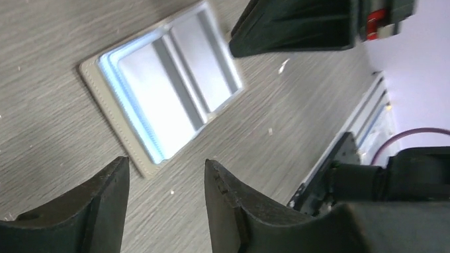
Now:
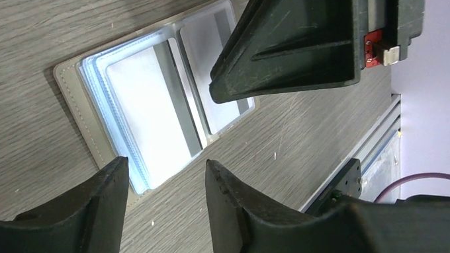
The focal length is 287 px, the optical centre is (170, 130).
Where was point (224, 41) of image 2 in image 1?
[207, 35]
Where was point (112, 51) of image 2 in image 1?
[121, 48]
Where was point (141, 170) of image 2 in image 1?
[156, 143]
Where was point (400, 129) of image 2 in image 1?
[388, 103]
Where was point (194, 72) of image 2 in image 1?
[188, 61]
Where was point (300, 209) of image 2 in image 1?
[304, 180]
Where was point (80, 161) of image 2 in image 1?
[107, 139]
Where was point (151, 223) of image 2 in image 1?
[171, 192]
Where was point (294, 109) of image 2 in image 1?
[281, 90]
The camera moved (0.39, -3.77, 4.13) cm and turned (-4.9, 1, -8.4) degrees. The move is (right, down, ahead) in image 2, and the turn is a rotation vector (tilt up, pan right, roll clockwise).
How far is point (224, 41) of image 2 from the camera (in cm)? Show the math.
Same point in image 1: (207, 35)
Lens distortion: small
Without the rotation = (207, 35) rotated by (4.9, -1, 8.4) degrees = (219, 14)
Shift in y = 14 - 41 = -27 px
Pixels from centre = 14 - 130 = -116 px
Depth = (focal length * move down - pixels from centre * move ahead) / shift = (287 * (-3.77) - (-116) * 4.13) / (-27) = (-1081.99 - (-479.08)) / (-27) = -602.91 / (-27) = 22.3 cm
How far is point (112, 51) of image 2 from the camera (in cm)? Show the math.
Same point in image 1: (121, 48)
Lens distortion: small
Without the rotation = (121, 48) rotated by (4.9, -1, 8.4) degrees = (129, 14)
Shift in y = 14 - 51 = -37 px
Pixels from centre = 14 - 130 = -116 px
Depth = (focal length * move down - pixels from centre * move ahead) / shift = (287 * (-3.77) - (-116) * 4.13) / (-37) = (-1081.99 - (-479.08)) / (-37) = -602.91 / (-37) = 16.3 cm
